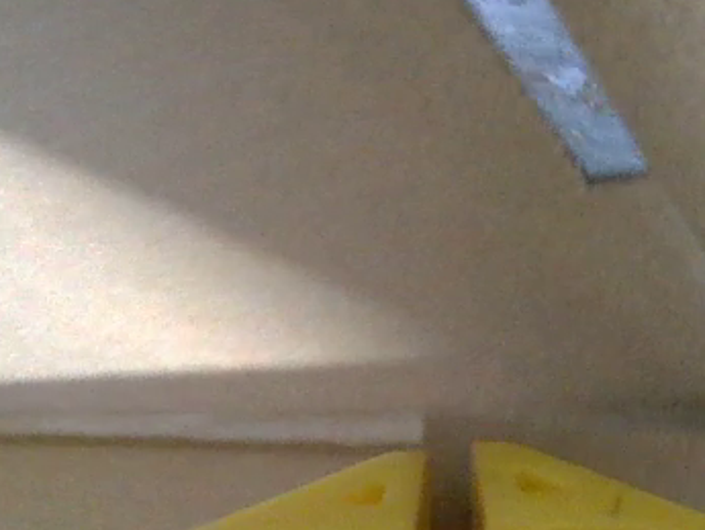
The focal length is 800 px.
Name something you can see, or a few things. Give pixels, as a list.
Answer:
- cardboard (195, 62)

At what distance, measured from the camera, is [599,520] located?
0.073m

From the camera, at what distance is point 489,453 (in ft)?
0.293

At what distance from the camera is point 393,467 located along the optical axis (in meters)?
0.087

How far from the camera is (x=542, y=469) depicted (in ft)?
0.276
